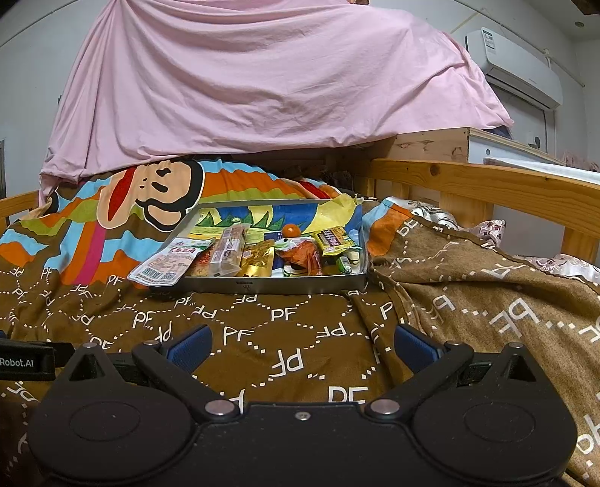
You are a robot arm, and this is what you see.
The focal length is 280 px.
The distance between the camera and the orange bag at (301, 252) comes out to 42.3 cm.
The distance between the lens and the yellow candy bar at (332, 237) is 43.4 cm.
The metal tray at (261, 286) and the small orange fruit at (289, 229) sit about 14.4 cm from each other.
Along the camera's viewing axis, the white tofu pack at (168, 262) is 42.8 cm out.
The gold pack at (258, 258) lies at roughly 43.2 cm from the camera.
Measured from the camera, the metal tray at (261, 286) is 38.2 cm away.
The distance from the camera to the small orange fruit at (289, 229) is 49.4 cm.
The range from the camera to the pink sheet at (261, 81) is 68.3 cm.
